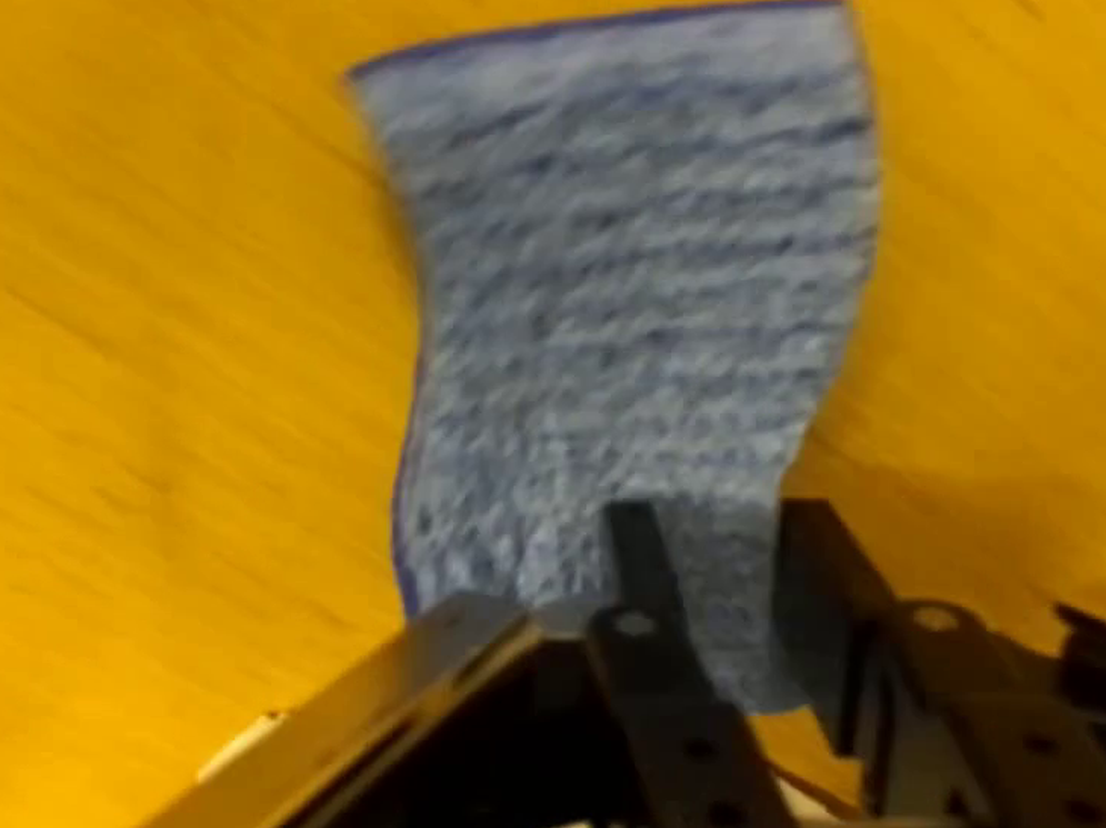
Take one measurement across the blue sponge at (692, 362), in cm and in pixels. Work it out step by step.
True size: about 6.3 cm
Edges: (417, 387), (841, 350)
Size in the image = sqrt((841 - 417)^2 + (387 - 350)^2) = 426 px
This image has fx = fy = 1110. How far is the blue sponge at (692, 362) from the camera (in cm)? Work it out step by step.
Depth = focal length * true size / size in the image = 1110 * 6.3 / 426 = 16.4 cm
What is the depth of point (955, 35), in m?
0.158
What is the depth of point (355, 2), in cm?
15.6
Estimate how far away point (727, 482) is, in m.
0.168
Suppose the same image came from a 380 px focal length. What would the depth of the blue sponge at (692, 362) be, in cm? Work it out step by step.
Depth = focal length * true size / size in the image = 380 * 6.3 / 426 = 5.6 cm
